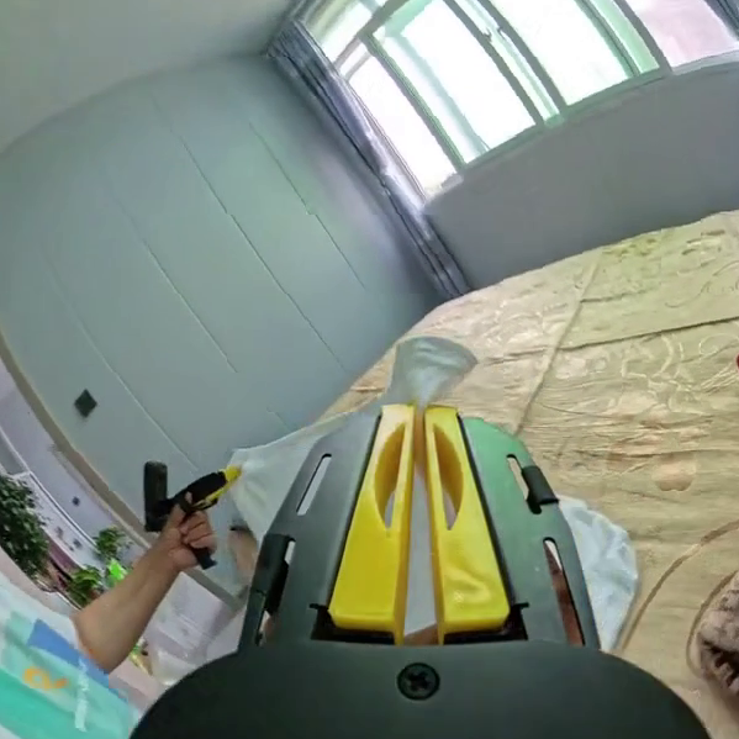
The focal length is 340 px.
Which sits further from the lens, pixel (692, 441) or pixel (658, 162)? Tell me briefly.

Pixel (658, 162).

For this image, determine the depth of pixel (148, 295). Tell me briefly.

The depth is 6ft.

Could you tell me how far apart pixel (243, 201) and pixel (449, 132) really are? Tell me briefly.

About 5ft apart.

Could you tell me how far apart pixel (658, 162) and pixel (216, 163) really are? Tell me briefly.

That's roughly 8ft.

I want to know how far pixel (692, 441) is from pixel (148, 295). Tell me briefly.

Somewhere around 7ft.

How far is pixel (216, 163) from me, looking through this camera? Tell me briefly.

6ft.

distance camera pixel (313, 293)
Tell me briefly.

Pixel (313, 293) sits about 7ft away.

